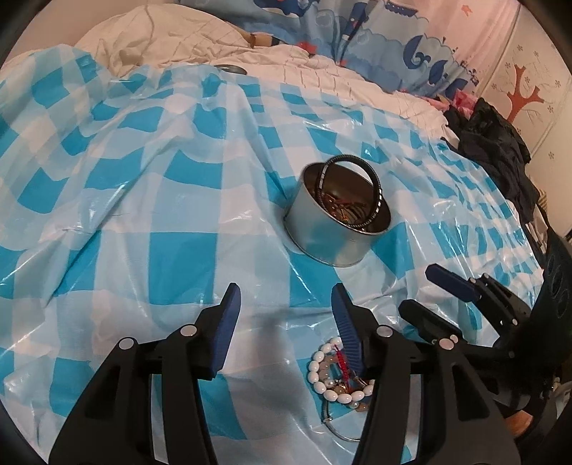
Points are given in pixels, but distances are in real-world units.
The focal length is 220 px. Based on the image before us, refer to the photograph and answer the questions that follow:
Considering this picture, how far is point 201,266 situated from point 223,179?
92mm

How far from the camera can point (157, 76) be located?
0.32 meters

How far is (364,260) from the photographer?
8.50 inches

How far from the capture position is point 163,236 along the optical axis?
15.3 centimetres

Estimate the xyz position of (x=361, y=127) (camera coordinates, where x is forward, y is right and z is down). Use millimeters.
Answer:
(384, 153, -210)

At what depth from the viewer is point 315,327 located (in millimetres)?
166

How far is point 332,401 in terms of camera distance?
0.12 metres

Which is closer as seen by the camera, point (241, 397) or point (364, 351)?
point (364, 351)

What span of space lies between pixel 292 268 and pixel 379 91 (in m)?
0.87

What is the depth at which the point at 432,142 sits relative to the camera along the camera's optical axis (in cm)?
62.5

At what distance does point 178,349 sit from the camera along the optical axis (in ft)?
0.21

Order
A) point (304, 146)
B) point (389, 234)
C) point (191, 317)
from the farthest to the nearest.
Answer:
point (304, 146), point (389, 234), point (191, 317)

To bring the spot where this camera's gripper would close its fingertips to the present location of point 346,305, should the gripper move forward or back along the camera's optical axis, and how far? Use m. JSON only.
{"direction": "back", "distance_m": 0.035}

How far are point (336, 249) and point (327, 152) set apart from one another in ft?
0.63

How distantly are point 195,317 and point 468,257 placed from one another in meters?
0.40

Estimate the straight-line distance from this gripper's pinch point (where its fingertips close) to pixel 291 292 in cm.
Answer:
3.4

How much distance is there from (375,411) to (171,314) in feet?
0.49

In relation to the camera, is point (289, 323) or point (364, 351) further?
point (289, 323)

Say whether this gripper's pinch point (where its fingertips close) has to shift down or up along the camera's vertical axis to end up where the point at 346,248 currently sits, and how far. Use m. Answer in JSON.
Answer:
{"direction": "up", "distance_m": 0.022}

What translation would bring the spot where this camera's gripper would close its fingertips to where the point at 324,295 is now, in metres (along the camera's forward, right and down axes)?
(0.040, 0.032, 0.015)

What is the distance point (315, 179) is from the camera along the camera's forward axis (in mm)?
217

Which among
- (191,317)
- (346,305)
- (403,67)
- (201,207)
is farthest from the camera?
(403,67)

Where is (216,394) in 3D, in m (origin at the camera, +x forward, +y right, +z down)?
(0.113, -0.045, 0.107)

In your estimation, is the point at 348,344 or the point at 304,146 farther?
the point at 304,146

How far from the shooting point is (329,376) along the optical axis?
136 mm

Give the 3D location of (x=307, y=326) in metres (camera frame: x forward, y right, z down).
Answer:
(0.165, 0.018, 0.074)

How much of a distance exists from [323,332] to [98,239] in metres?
0.20
